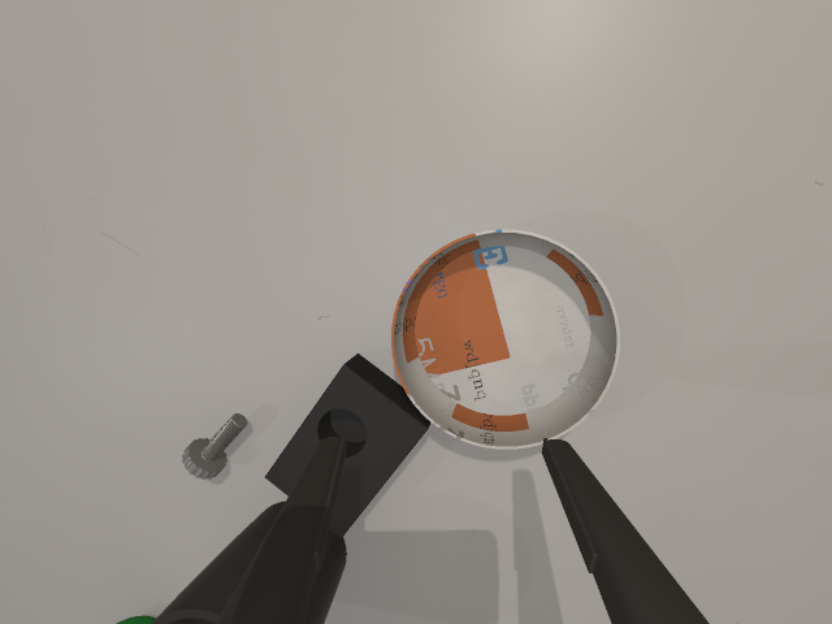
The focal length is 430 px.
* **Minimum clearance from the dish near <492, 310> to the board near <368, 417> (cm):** 0.4 centimeters
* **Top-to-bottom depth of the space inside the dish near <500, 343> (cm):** 2.0 centimeters
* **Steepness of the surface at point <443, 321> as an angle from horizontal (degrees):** 0°
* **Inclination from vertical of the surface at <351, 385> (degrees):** 90°
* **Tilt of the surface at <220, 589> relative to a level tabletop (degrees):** 89°
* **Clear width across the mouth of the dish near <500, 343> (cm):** 7.9 centimeters
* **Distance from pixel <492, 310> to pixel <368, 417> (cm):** 6.6 centimeters
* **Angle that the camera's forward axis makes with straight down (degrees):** 13°
